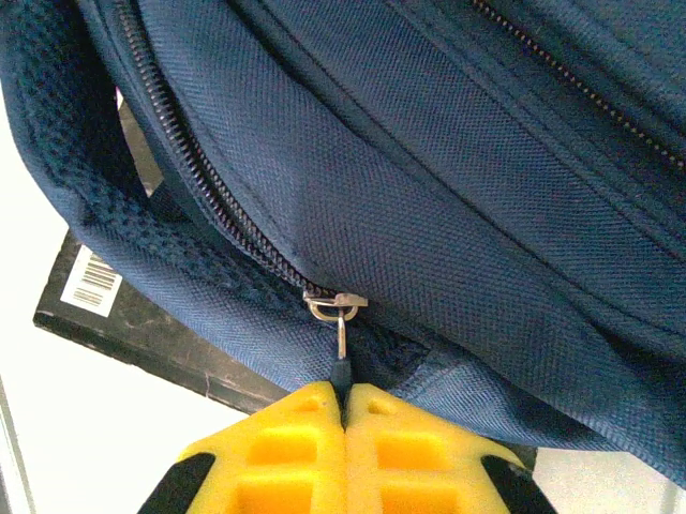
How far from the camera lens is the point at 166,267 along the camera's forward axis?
115mm

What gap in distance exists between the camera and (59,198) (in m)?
0.110

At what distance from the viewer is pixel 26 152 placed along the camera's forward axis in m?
0.107

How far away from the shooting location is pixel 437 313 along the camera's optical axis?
9.1 cm

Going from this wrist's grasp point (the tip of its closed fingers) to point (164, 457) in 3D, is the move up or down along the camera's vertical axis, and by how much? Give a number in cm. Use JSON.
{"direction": "down", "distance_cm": 4.7}

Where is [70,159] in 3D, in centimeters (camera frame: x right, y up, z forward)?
(-7.2, 2.6, 11.0)

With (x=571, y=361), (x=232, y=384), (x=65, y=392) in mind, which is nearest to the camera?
(x=571, y=361)

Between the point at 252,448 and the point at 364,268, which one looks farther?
the point at 364,268

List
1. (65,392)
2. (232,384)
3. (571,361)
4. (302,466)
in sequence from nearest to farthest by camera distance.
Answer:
(302,466) → (571,361) → (232,384) → (65,392)

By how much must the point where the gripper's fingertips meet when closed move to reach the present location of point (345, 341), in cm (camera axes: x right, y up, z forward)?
(0.0, 1.3, 1.1)

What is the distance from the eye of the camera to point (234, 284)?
0.113 metres

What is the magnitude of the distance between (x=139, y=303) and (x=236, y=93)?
0.379ft

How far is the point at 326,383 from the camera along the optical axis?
89mm

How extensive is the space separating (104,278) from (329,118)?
0.463 feet

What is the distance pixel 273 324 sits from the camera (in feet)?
0.359

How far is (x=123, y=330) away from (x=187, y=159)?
10.4 centimetres

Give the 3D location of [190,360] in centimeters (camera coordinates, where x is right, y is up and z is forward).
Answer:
(-5.8, -4.0, 16.1)

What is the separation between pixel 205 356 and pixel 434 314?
0.337ft

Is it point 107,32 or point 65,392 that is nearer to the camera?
point 107,32

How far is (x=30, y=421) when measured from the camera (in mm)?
190

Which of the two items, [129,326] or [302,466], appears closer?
[302,466]

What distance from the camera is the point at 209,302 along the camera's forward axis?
0.113 m

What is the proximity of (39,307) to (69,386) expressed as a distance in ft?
0.126

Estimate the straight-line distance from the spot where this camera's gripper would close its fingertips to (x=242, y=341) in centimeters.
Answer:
3.5

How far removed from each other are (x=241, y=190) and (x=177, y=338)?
0.093 meters

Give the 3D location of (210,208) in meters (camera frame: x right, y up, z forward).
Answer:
(-0.032, 0.012, 0.104)

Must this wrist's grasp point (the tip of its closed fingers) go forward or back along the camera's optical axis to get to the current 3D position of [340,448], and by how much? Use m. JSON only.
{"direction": "back", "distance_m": 0.028}
